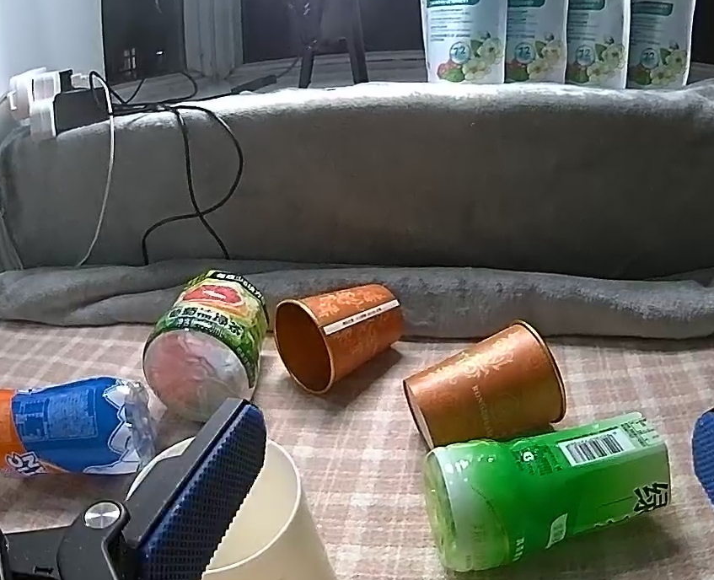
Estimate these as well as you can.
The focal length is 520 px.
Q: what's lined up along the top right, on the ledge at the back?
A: white pouches with flower pictures
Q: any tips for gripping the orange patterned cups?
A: squeeze lightly, they could crush easily
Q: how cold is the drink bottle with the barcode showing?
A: can't tell temperature from a photo
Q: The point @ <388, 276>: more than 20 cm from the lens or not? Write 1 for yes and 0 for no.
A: 1
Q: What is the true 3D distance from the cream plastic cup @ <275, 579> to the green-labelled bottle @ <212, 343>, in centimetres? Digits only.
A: 18
